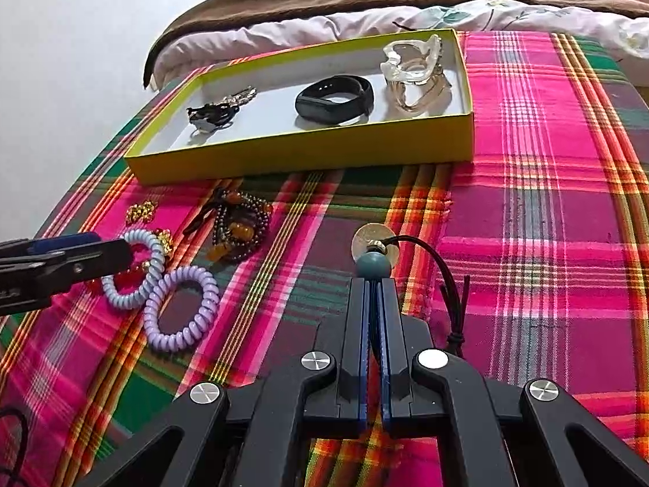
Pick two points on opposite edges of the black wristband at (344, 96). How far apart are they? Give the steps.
Actual span ≈ 6.2 cm
Endpoints: (296, 110), (372, 89)
Span in the image = √((372 - 296)² + (110 - 89)²) = 79 px
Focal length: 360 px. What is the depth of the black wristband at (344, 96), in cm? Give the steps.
Distance from the camera = focal length × actual span / span in the image = 360 × 6.2 / 79 = 28.3 cm
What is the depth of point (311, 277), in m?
0.176
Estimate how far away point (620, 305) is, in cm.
12.6
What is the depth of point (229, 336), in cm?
15.8
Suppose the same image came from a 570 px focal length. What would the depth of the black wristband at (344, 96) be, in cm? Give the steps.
Distance from the camera = focal length × actual span / span in the image = 570 × 6.2 / 79 = 44.7 cm
